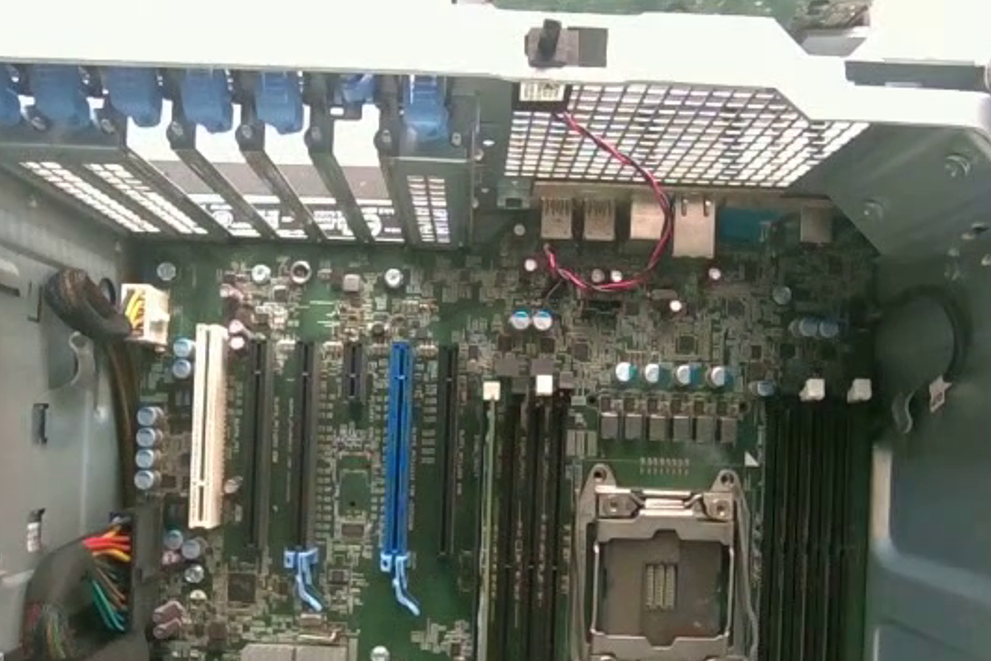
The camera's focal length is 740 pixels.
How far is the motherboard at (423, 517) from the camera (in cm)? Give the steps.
Real size ~ 27.2 cm
Endpoints: (167, 519), (784, 516)
Size in the image = sqrt((784 - 167)**2 + (519 - 516)**2) = 617 px
Distance from the camera = focal length * real size / size in the image = 740 * 27.2 / 617 = 32.6 cm
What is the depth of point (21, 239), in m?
0.250
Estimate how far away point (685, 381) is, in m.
0.319
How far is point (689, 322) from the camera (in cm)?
32.8
